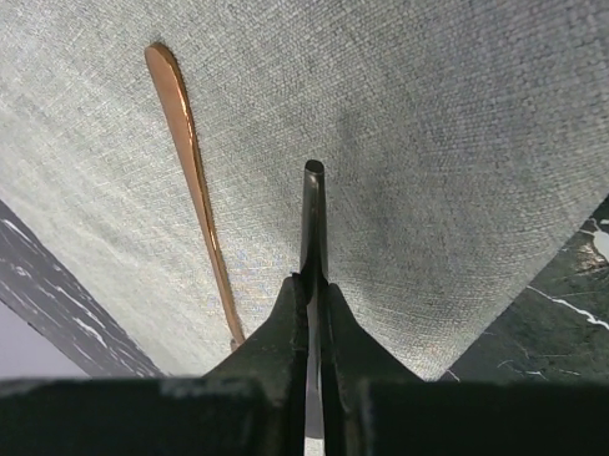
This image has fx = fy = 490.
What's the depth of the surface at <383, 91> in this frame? 10.1 centimetres
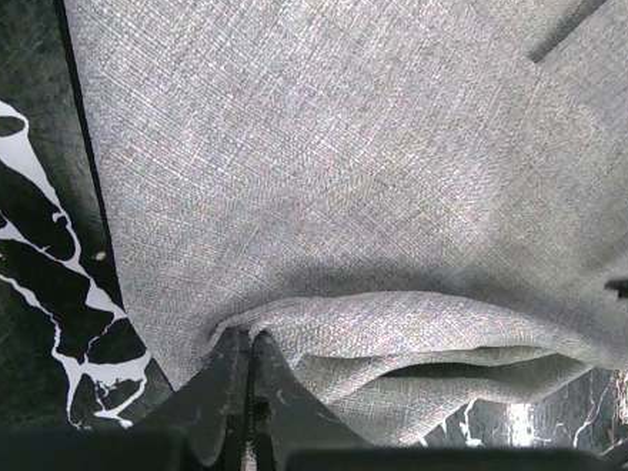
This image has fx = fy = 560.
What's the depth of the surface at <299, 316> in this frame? 14.5 centimetres
